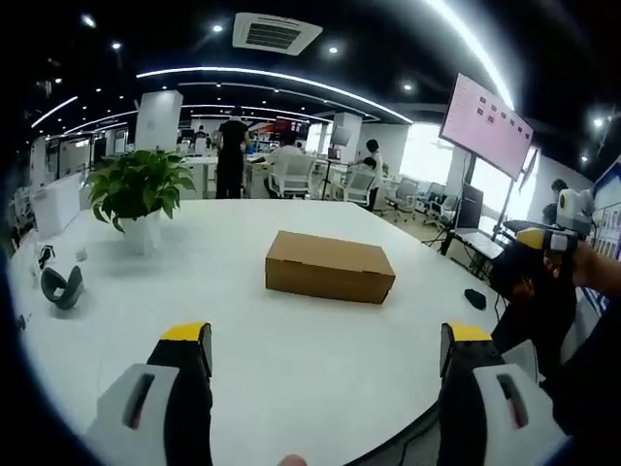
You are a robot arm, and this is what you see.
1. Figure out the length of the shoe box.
~28.7 cm
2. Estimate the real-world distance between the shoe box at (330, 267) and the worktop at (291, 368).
~22.2 cm
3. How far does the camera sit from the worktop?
~28.8 cm
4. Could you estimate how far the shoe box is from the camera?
~43.3 cm
